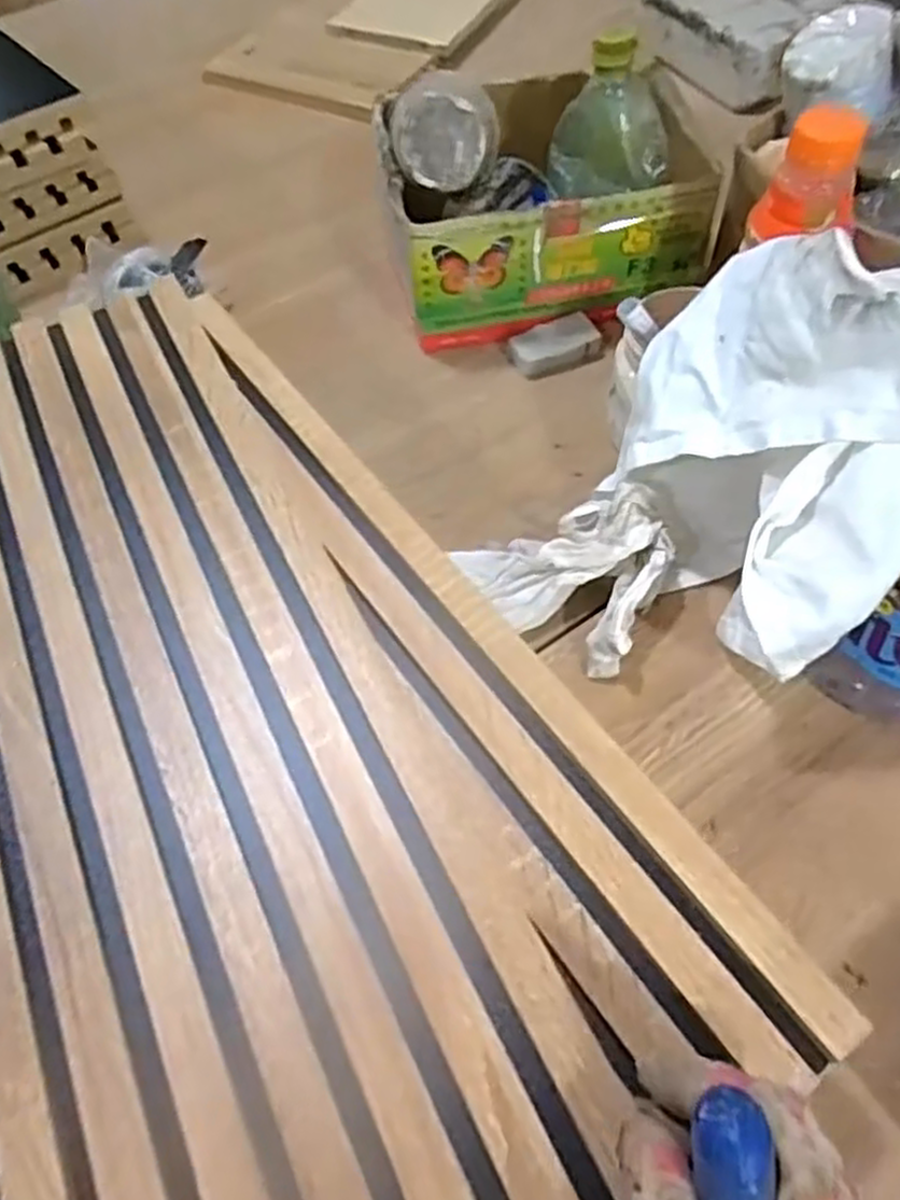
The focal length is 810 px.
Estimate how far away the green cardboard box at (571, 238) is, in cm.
67.0
